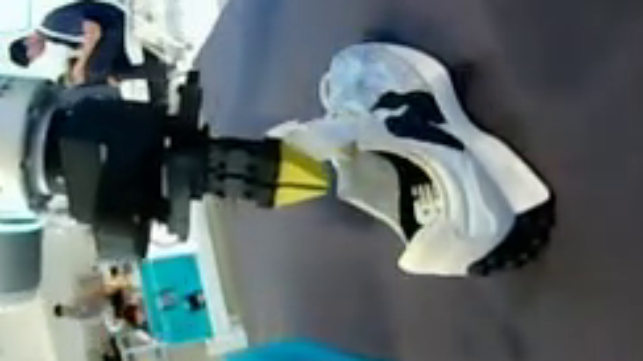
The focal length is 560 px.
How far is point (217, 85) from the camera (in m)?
1.122
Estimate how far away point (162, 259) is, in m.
1.715
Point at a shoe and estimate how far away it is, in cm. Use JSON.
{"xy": [470, 212], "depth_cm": 40.6}
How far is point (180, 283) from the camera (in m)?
1.697
